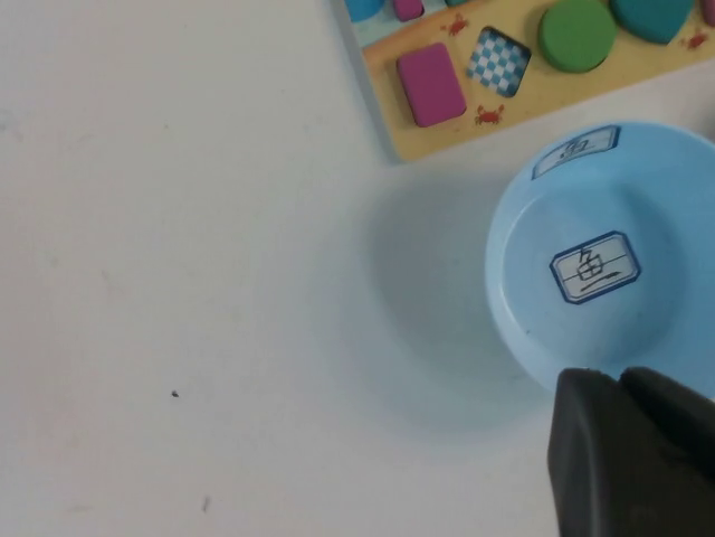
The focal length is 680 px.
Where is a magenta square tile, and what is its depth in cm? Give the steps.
Position in the image: (431, 84)
Edges: (418, 50), (443, 121)
Size in the image = sqrt((443 - 418)**2 + (121 - 50)**2) = 75 px
True size ~ 3.3 cm
Depth = focal length * true size / size in the image = 680 * 3.3 / 75 = 29.9 cm
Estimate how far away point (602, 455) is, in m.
0.08
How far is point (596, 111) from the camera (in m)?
0.32
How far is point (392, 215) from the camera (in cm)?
31.4
